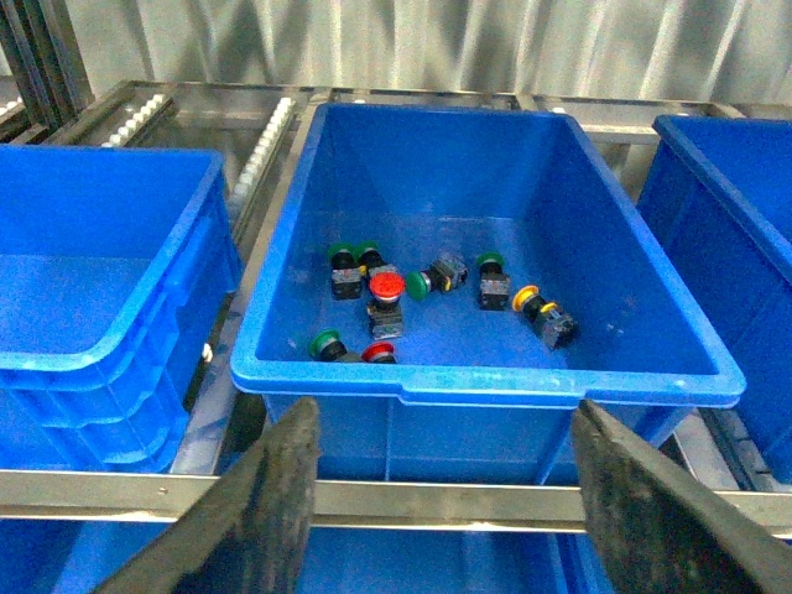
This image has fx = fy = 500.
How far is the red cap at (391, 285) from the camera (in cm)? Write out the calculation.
True size: about 4.1 cm
Opposite edges: (369, 285), (405, 285)
Size in pixels = 405 - 369 = 36 px
Depth = focal length * true size / size in pixels = 500 * 4.1 / 36 = 56.9 cm
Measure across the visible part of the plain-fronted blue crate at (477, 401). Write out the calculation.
True size: about 35.2 cm
Opposite edges: (257, 288), (697, 305)
Size in pixels = sqrt((697 - 257)^2 + (305 - 288)^2) = 440 px
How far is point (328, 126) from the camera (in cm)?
68.0
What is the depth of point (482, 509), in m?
0.423
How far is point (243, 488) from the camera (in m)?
0.074
